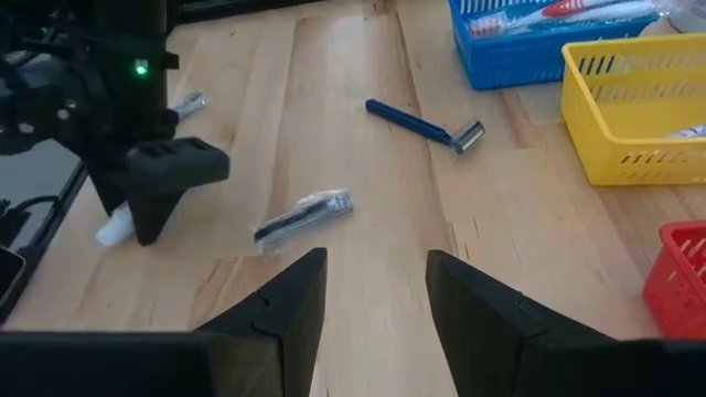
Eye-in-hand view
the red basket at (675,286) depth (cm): 17.9
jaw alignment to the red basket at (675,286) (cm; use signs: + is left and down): [-15.4, 4.7]
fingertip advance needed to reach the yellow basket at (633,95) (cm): 21.7
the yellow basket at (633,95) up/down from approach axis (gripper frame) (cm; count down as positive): -3.4
